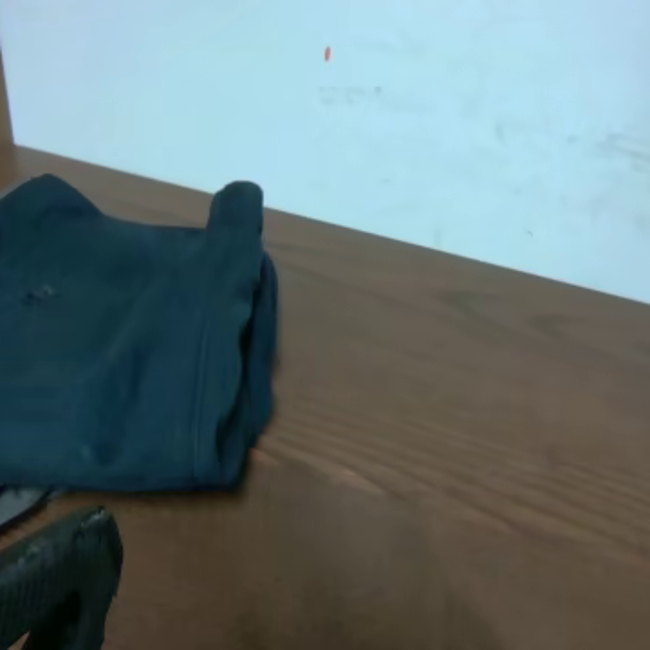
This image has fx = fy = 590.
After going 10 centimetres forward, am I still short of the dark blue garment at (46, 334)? Yes.
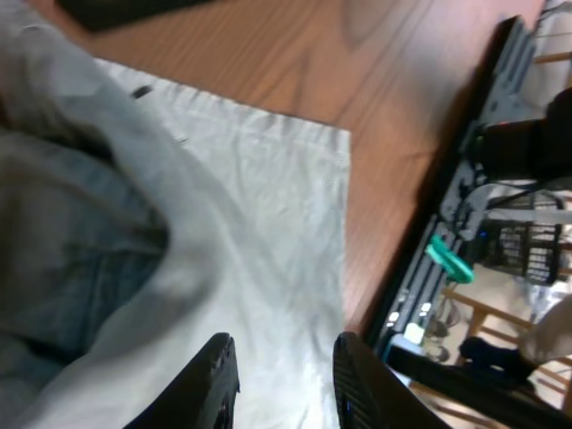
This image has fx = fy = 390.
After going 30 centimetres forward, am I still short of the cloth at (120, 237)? No.
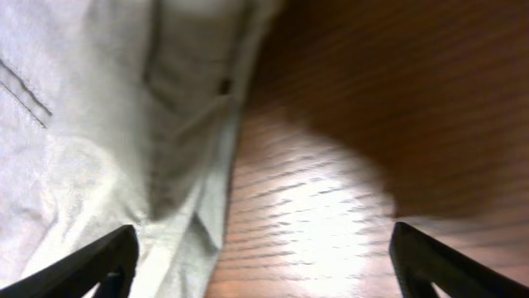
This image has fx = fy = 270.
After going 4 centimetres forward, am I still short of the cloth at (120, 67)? Yes.
